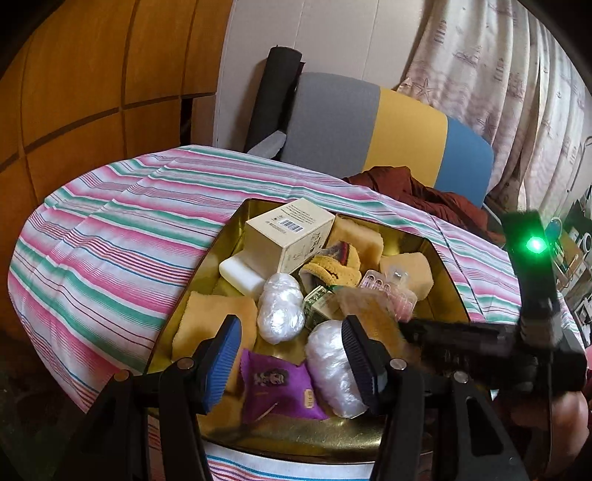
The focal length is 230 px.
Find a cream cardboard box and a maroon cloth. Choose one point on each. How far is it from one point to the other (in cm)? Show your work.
Cream cardboard box: pixel (288, 234), depth ≈ 20.9 cm
Maroon cloth: pixel (395, 182), depth ≈ 59.8 cm
Offset in the image plane ≈ 37.3 cm
Depth offset = 59.8 − 20.9 = 38.9 cm
Distance = √(offset in the image plane² + depth offset²) = √(37.3² + 38.9²) = 53.9 cm
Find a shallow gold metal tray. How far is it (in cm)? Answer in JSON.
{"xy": [336, 440], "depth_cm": 13.0}
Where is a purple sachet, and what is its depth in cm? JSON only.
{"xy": [278, 386], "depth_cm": 13.5}
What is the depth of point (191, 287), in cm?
17.2
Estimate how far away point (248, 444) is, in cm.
12.1
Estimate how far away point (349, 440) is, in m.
0.131
